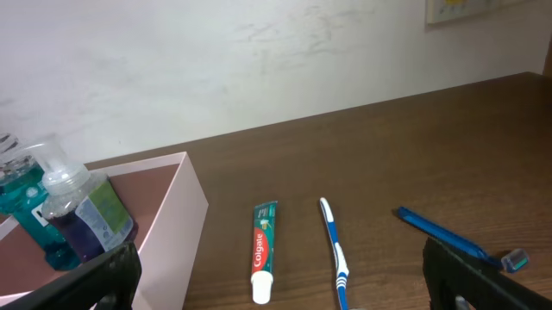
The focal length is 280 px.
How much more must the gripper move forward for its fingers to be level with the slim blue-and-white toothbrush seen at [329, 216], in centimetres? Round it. 19 cm along the approach axis.
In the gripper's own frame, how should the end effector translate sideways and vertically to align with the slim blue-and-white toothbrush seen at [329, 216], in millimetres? Move the gripper 63 mm right and 129 mm down.
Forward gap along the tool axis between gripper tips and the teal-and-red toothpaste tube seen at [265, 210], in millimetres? Approximately 223 mm.
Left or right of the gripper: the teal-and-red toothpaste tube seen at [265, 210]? The teal-and-red toothpaste tube seen at [265, 210]? left.
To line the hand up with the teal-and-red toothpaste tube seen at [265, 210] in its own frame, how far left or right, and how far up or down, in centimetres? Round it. The alignment correction needed for the teal-and-red toothpaste tube seen at [265, 210] in the end effector's frame is 1 cm left and 14 cm down.
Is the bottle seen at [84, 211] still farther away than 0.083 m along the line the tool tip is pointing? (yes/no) Yes
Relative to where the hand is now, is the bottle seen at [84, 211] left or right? Left, no doubt.
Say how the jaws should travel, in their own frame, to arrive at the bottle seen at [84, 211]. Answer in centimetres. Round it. In the end effector's own frame, reaching the bottle seen at [84, 211] takes a move of 21 cm left, 11 cm down and 18 cm forward.
